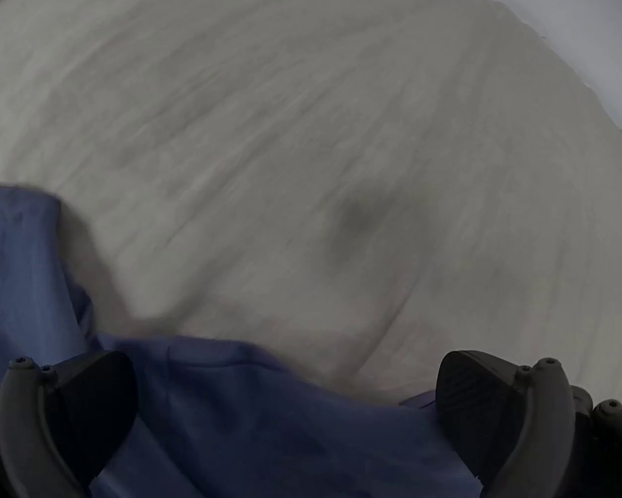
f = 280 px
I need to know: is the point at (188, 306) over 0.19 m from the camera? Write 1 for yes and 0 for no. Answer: 0
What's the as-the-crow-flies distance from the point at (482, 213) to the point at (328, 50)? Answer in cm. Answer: 14.0 cm
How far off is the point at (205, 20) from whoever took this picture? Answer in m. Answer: 0.150 m
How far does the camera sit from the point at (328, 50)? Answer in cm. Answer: 15.4 cm
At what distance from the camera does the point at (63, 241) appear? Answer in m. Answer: 0.089 m
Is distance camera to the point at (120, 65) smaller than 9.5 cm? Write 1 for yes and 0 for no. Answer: 0
